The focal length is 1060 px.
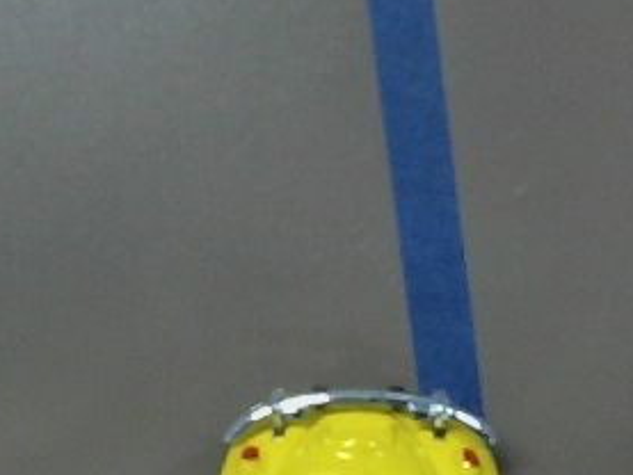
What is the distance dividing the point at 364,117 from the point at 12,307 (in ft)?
0.221

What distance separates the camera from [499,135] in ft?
0.571

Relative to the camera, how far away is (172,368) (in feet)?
0.586

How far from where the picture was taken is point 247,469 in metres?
0.160

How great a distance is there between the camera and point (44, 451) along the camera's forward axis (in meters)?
0.181

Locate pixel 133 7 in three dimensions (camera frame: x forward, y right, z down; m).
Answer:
(0.176, -0.030, -0.037)

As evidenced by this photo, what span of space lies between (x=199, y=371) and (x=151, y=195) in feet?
0.100

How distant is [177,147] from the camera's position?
0.177m

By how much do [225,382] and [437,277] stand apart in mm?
40

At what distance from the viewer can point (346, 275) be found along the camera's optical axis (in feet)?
0.578

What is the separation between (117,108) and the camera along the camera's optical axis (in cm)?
17.7

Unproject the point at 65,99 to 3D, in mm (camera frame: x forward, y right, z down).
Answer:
(177, -42, -23)

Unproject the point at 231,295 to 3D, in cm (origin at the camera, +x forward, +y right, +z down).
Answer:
(17.7, -1.4, 1.0)

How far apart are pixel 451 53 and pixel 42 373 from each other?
8.6 cm

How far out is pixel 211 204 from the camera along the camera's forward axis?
6.97 inches

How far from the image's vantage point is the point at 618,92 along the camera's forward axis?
0.566 feet

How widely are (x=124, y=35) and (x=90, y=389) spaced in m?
0.059

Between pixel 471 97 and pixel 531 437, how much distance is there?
0.186ft
